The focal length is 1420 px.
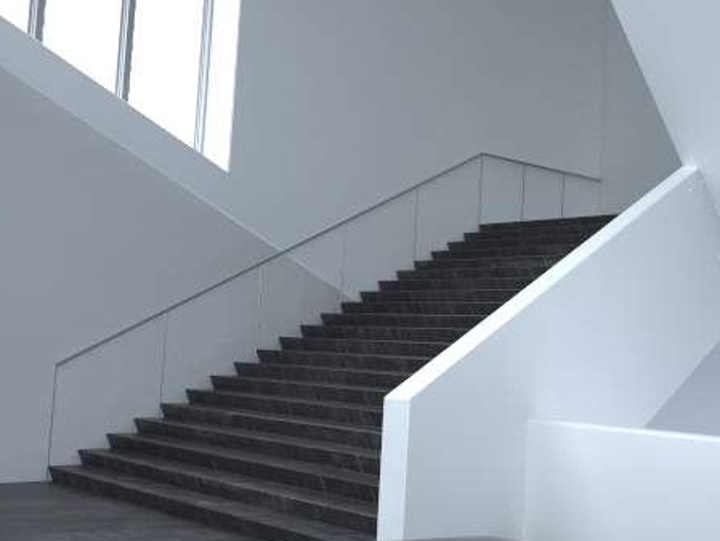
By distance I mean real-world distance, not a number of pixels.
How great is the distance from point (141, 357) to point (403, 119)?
567cm

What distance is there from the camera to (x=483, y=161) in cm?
2188

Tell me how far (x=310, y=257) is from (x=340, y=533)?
26.6ft

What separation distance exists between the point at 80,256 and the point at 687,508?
8442mm

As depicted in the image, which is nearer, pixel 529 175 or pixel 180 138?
pixel 180 138

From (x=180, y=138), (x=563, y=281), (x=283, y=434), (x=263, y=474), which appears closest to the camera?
(x=563, y=281)

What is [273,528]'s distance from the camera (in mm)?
11682

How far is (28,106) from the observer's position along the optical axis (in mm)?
15805

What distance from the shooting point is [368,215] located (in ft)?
65.3

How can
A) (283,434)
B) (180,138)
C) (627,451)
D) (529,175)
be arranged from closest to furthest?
(627,451) → (283,434) → (180,138) → (529,175)

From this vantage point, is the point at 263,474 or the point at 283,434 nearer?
the point at 263,474

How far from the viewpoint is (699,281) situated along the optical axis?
15.2 meters

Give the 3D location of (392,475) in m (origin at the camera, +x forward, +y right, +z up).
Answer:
(10.32, 0.24, -1.47)

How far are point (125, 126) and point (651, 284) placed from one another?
6.51 metres

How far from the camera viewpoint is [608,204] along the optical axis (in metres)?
24.1

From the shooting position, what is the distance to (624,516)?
10762mm

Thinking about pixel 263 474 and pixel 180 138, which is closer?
pixel 263 474

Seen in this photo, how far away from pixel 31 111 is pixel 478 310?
5561 millimetres

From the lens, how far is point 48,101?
52.5ft

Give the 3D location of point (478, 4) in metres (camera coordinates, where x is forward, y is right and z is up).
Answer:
(21.79, 1.84, 4.13)

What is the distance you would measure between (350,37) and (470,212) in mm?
3599

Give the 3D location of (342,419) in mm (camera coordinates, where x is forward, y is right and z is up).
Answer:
(14470, -166, -1490)

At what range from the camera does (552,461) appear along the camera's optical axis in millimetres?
11528
